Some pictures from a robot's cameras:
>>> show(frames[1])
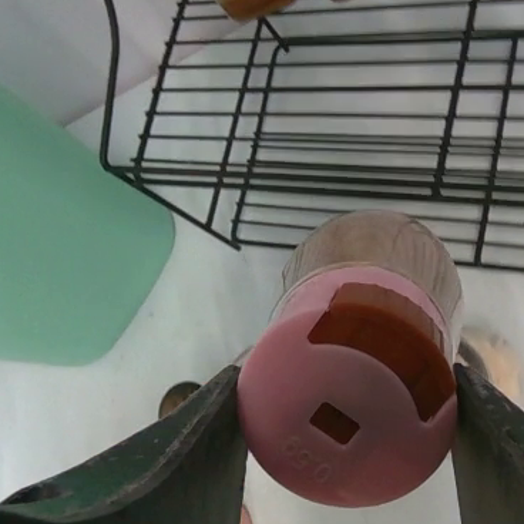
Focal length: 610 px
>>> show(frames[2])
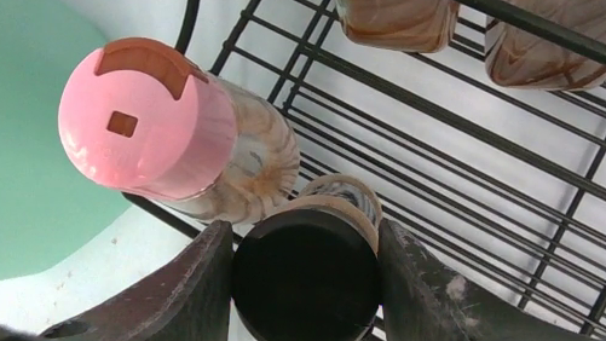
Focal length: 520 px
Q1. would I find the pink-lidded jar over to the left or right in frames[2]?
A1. Left.

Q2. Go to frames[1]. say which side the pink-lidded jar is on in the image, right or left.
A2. Right.

